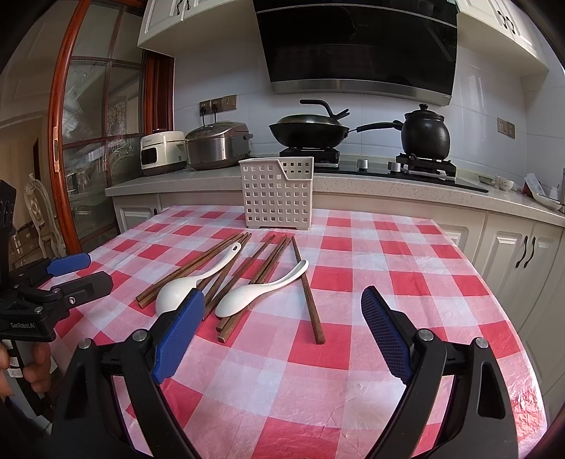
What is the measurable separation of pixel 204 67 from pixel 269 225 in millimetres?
1240

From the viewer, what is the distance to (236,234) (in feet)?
1.459

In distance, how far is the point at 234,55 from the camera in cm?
93.7

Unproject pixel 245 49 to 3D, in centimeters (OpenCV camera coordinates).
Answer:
(-21.8, -106.3, 90.7)

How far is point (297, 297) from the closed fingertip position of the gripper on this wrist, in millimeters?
137

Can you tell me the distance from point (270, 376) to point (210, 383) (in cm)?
5.3

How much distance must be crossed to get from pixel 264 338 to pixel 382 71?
3.532 feet

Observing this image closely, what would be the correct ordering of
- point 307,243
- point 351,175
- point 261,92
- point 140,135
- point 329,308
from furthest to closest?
point 140,135 → point 261,92 → point 351,175 → point 307,243 → point 329,308

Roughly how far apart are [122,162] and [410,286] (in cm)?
148.3

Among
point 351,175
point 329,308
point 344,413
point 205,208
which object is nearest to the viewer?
point 344,413

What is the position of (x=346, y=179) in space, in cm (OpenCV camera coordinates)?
(15.7, -13.5, 51.3)

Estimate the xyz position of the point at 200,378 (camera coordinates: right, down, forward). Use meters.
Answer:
(-0.074, 0.128, 0.151)

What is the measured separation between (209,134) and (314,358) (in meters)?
0.867

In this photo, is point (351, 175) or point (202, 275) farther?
point (351, 175)

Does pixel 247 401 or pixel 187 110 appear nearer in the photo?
pixel 247 401

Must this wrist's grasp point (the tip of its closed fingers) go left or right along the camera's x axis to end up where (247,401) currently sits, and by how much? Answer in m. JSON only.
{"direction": "left", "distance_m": 0.030}

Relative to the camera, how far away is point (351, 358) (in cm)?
17.1

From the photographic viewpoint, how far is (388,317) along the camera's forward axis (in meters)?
0.082

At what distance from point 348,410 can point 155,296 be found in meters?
0.266

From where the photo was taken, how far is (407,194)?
0.484m

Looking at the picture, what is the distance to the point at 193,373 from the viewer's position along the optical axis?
0.155m

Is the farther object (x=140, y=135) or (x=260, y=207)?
(x=140, y=135)

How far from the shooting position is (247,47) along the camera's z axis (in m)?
0.902

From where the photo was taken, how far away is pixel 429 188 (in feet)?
1.505

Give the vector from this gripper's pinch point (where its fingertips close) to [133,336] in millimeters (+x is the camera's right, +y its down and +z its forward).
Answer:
(-60, 4, -66)

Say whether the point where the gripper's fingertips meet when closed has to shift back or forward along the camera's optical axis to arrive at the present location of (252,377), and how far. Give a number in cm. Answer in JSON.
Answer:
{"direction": "forward", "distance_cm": 2.7}

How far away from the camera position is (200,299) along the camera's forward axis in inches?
4.13
